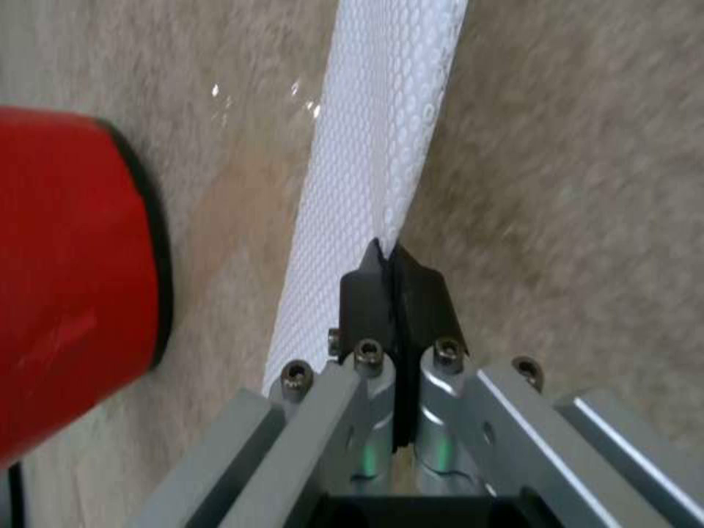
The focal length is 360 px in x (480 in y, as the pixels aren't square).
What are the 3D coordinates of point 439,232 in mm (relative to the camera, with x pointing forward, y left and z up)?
(138, -33, 9)

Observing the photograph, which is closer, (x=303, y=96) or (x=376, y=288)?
(x=376, y=288)

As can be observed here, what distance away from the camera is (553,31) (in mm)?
108

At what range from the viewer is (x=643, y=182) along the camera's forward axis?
9.7 centimetres

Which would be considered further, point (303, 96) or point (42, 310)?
point (42, 310)

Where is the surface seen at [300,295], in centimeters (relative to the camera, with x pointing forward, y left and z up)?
(17.8, 2.7, -1.2)

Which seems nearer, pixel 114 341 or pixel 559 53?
pixel 559 53

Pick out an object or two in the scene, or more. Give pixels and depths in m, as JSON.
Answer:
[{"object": "slipper", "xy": [375, 168], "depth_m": 0.136}]

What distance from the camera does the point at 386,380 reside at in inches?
3.43

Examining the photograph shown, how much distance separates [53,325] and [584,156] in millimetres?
287

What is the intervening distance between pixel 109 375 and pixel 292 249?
183 millimetres

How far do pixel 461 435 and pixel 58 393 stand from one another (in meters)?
0.268

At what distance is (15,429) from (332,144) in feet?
0.784

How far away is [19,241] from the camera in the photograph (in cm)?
21.0

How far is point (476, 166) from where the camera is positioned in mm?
126

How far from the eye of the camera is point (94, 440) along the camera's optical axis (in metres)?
0.504

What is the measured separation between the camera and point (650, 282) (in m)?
0.098

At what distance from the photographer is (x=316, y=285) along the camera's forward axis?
17.0cm
